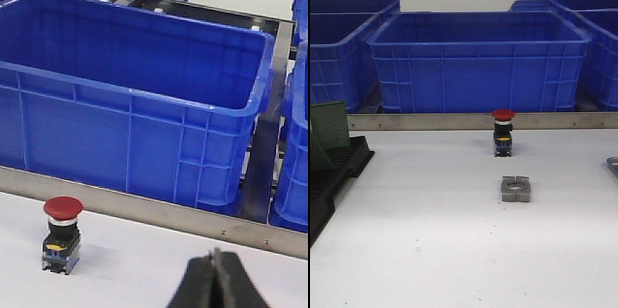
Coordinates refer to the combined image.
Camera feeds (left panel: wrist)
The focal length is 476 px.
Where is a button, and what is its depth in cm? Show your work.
Position in the image: (61, 231)
Opposite edges: (60, 272), (63, 197)
Span in pixels = √((63 - 60)² + (272 - 197)²) = 75 px
Actual span ≈ 8.1 cm
Depth = focal length × actual span / span in pixels = 476 × 8.1 / 75 = 51.4 cm
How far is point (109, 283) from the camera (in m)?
0.510
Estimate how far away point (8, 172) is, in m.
0.633
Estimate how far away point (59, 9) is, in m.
0.835
